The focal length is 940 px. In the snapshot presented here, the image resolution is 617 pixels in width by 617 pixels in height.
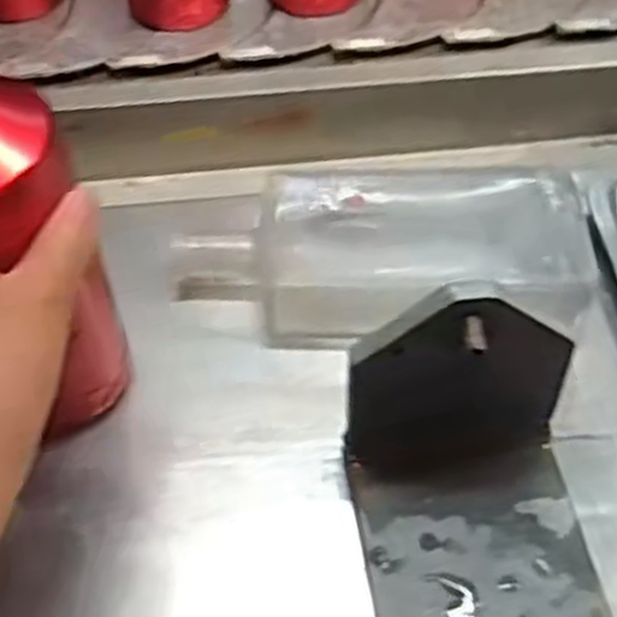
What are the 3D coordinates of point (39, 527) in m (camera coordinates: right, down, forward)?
(-0.132, 0.106, 0.462)

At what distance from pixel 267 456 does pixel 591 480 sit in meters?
0.16

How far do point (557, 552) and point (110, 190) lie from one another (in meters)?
0.36

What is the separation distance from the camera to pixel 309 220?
0.52m

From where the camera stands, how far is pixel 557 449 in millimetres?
491

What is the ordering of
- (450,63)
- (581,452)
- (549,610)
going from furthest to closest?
(450,63), (581,452), (549,610)

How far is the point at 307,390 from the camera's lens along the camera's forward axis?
510 mm

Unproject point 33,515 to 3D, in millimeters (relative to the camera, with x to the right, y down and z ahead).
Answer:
(-137, 102, 466)

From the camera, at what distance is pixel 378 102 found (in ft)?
2.01

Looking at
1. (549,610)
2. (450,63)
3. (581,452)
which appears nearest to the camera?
(549,610)

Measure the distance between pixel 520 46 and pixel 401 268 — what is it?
22.0 centimetres

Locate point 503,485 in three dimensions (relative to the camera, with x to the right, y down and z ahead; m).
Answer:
(0.092, 0.083, 0.464)

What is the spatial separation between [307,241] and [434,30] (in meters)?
0.21

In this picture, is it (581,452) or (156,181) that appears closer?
(581,452)

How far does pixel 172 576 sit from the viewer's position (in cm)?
45.3

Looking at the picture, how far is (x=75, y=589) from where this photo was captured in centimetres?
44.4

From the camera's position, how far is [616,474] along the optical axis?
0.48 metres

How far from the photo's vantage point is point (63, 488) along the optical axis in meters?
0.48

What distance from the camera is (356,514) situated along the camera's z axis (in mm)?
468

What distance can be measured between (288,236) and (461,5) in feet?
0.82

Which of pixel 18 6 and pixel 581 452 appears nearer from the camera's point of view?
pixel 581 452

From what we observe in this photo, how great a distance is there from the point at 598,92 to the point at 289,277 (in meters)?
0.27
